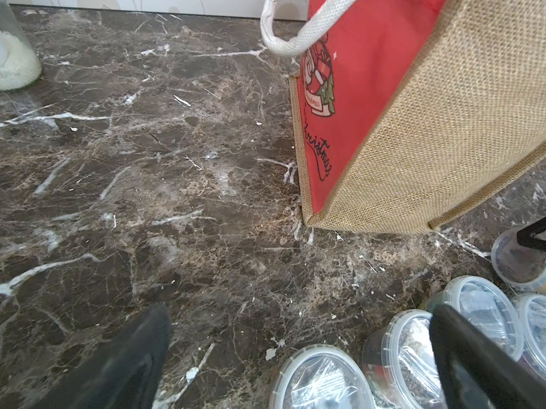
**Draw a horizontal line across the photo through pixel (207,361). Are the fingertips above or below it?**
above

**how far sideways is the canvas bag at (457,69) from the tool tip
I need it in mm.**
right 98

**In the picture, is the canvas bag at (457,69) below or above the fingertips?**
above

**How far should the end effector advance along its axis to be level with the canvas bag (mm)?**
111

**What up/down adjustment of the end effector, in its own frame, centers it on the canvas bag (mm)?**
up 65

